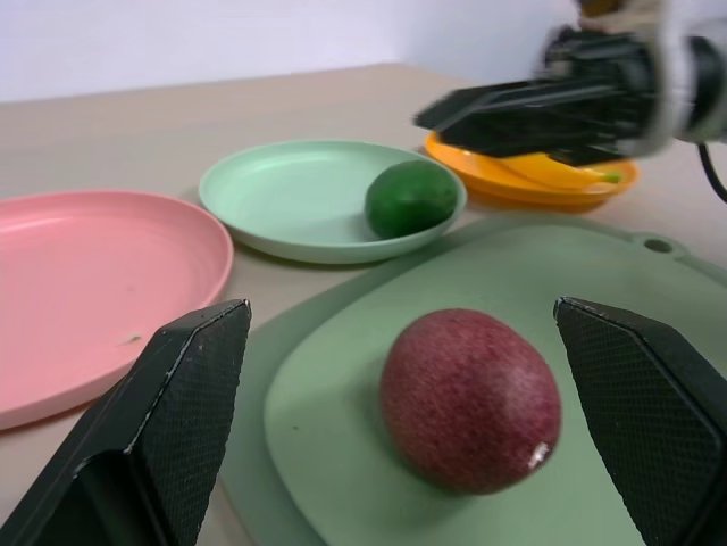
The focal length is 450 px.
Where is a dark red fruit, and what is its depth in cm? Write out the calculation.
Position in the image: (470, 398)
Edge pixels: (400, 334), (535, 469)
Size in pixels = sqrt((535 - 400)**2 + (469 - 334)**2) = 191 px
True size ~ 5.7 cm
Depth = focal length * true size / size in pixels = 450 * 5.7 / 191 = 13.4 cm
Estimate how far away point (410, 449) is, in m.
0.14
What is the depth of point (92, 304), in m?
0.24
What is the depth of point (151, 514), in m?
0.06
